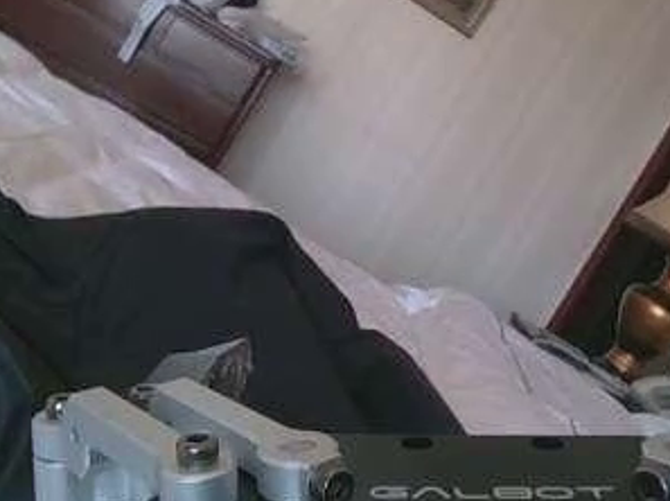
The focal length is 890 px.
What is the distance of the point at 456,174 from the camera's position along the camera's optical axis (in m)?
3.83

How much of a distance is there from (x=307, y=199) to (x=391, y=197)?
0.36 meters

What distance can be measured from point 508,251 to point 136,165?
105.47 inches

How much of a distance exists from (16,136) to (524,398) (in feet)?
2.42

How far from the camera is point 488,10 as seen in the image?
145.26 inches

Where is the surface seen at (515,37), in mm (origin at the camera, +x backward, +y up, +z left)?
(-3718, 926, -784)

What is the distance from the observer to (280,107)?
3753 mm

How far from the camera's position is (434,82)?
147.60 inches

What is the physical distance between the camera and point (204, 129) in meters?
3.27

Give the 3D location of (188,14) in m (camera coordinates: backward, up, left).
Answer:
(-3.193, 0.858, 0.529)

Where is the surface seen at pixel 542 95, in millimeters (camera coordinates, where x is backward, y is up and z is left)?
(-3770, 677, -910)

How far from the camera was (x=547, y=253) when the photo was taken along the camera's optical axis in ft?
12.82

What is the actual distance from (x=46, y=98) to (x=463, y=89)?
2.48 m

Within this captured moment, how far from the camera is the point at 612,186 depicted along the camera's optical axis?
385.6 centimetres

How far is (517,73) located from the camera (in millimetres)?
3749

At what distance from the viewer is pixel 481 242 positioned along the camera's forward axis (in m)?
3.89

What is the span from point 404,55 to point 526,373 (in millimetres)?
2525
